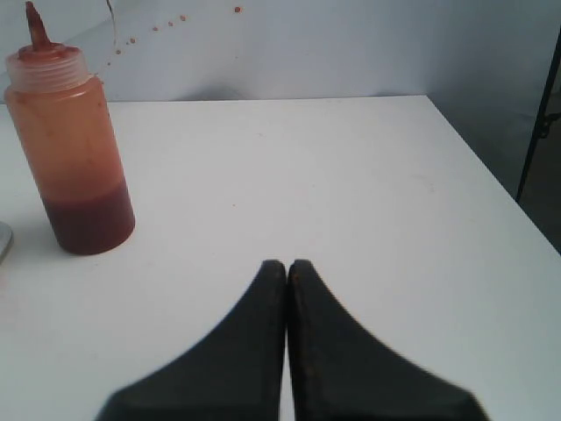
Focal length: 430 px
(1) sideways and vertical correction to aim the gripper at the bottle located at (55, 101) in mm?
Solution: 173 to the left and 22 up
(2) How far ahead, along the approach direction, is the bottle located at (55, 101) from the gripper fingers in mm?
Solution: 245
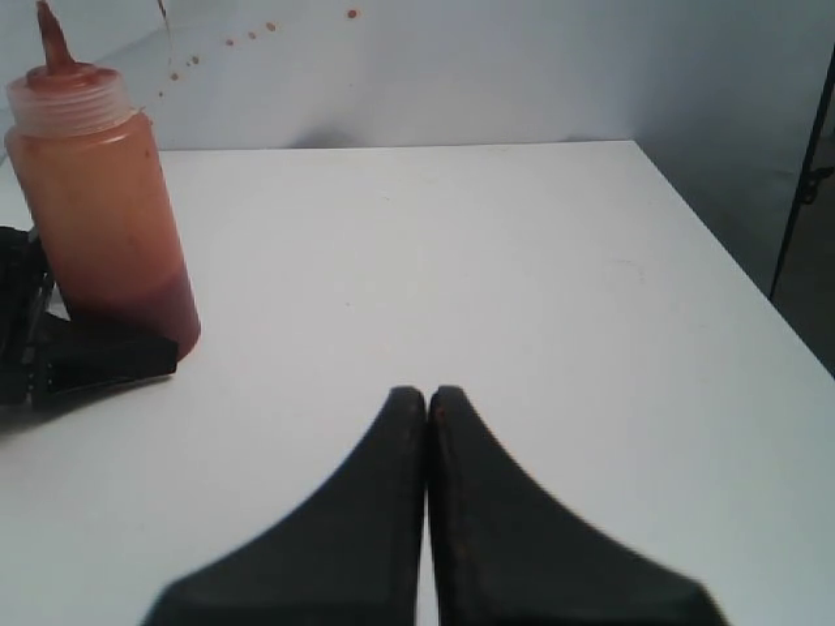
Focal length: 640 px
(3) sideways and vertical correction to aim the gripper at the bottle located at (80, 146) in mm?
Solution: 173 to the left and 24 up
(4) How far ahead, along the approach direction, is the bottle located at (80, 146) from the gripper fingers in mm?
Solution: 242
